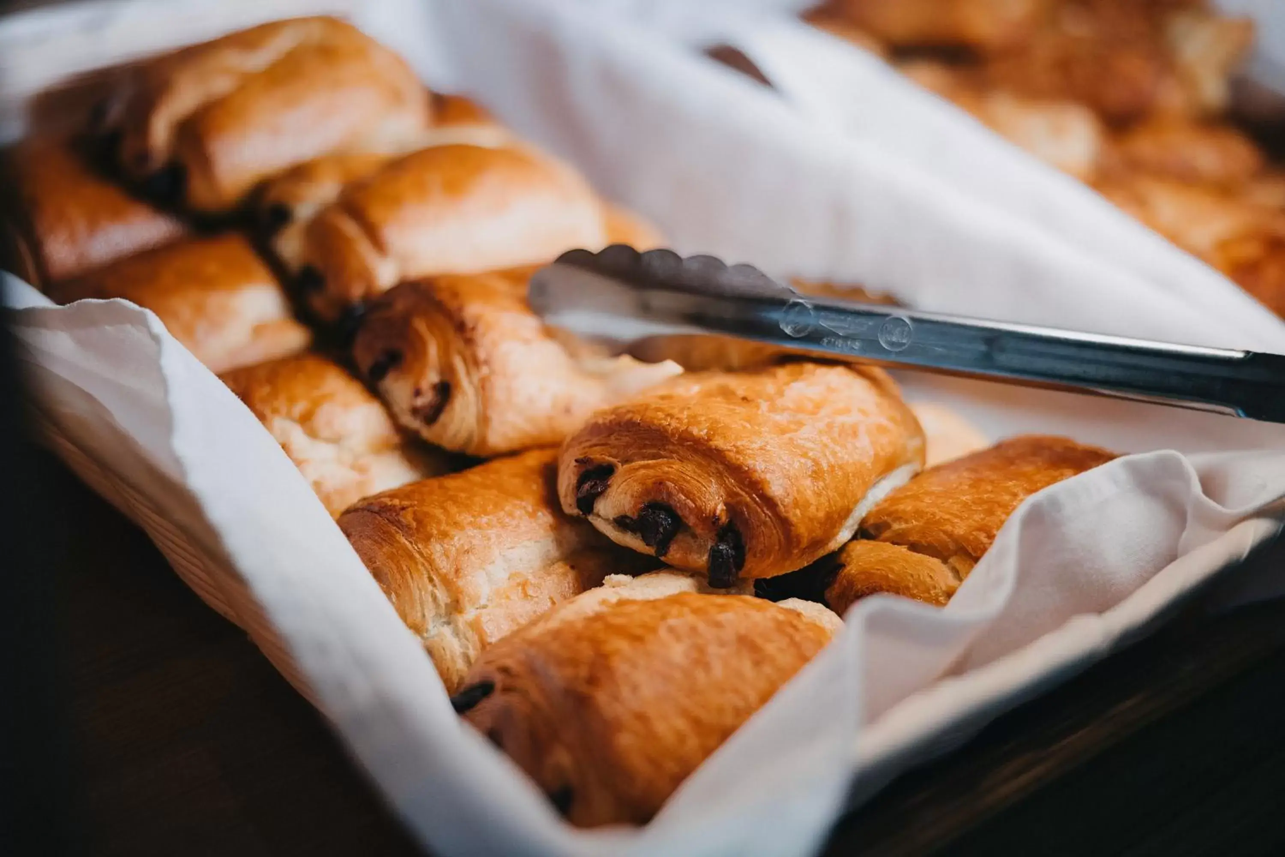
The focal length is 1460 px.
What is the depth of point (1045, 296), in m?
0.514
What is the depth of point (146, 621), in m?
0.437
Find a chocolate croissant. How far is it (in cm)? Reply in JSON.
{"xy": [632, 693], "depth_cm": 35.0}
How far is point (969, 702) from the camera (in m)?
0.357
